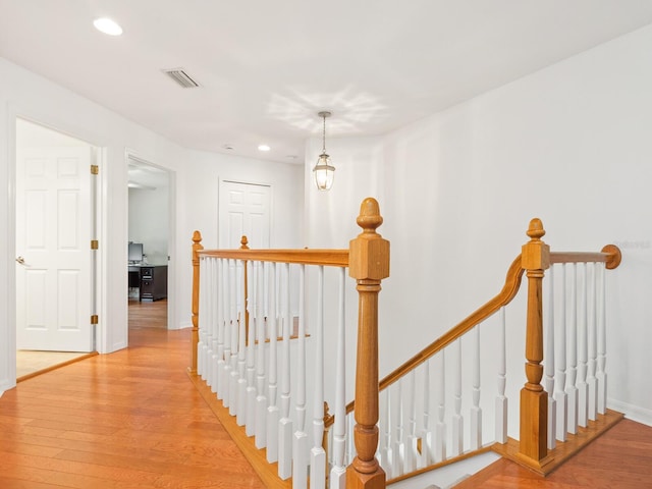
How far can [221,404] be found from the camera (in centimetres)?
230

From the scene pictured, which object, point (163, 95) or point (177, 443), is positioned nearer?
point (177, 443)

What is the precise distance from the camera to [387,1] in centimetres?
209

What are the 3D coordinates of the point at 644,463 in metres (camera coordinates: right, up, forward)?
(1.46, -1.00, 1.70)

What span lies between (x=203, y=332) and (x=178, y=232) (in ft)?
8.67

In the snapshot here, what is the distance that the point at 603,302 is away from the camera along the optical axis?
6.82 ft

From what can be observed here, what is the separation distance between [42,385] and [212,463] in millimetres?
1943

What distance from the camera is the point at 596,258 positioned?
6.92 feet

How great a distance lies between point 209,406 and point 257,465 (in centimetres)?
85

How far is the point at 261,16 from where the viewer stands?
7.28 feet

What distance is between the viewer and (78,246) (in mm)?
3686

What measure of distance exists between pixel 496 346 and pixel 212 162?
4365 mm

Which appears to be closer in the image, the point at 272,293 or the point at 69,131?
the point at 272,293

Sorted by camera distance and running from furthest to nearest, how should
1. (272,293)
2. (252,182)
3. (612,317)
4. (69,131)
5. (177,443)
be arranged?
(252,182) > (69,131) > (612,317) > (177,443) > (272,293)

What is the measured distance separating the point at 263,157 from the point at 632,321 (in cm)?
480

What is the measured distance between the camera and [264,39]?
245 centimetres

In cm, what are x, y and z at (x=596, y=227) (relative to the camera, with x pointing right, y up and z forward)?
(178, 11, 246)

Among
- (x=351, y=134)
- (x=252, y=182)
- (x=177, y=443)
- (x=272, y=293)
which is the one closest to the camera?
(x=272, y=293)

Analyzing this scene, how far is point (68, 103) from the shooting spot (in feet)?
10.7

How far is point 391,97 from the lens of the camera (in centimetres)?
336

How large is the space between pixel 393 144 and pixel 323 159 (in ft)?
3.18

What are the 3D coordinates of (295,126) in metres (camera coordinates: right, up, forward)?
(-0.34, 1.33, 4.21)

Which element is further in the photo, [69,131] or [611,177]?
[69,131]
